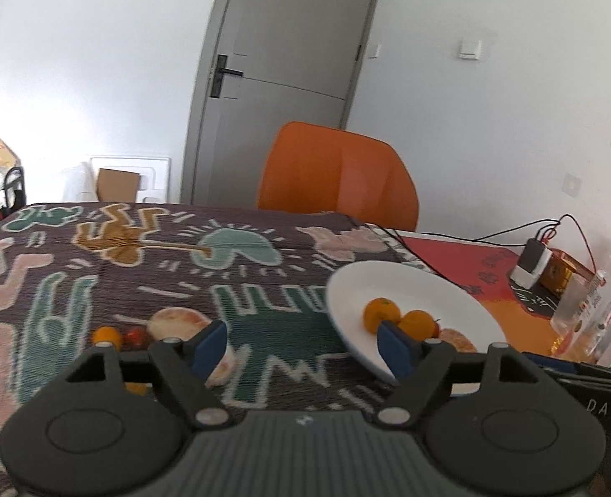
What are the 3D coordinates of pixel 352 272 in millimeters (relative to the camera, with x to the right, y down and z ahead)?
(53, 27, 341)

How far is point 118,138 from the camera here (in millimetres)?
1343

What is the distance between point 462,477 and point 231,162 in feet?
5.68

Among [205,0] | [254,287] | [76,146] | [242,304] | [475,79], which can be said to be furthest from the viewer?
[76,146]

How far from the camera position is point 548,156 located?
664 millimetres

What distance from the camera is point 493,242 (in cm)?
86.4

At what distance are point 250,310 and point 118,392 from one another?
233 millimetres

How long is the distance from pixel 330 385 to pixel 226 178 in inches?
62.44

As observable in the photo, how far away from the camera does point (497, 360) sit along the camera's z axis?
0.254ft

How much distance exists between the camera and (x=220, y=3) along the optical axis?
1.17 m

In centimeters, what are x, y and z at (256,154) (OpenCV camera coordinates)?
(-27.3, -52.1, 166.1)

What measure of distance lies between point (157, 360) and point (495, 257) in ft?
2.51

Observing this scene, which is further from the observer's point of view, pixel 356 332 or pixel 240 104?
pixel 240 104

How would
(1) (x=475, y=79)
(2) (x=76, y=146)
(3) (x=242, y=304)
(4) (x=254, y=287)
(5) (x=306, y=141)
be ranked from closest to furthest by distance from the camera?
(3) (x=242, y=304) → (4) (x=254, y=287) → (5) (x=306, y=141) → (1) (x=475, y=79) → (2) (x=76, y=146)

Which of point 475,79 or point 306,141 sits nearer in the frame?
point 306,141

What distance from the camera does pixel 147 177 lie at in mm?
1477

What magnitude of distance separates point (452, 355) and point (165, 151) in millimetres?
1690

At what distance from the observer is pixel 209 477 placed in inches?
1.60

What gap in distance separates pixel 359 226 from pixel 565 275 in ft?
1.66

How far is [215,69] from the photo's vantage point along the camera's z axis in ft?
4.44

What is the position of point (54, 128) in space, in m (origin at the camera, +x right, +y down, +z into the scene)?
(-1.344, -0.649, 1.161)

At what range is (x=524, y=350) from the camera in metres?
0.34

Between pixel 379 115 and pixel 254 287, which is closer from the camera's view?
pixel 254 287
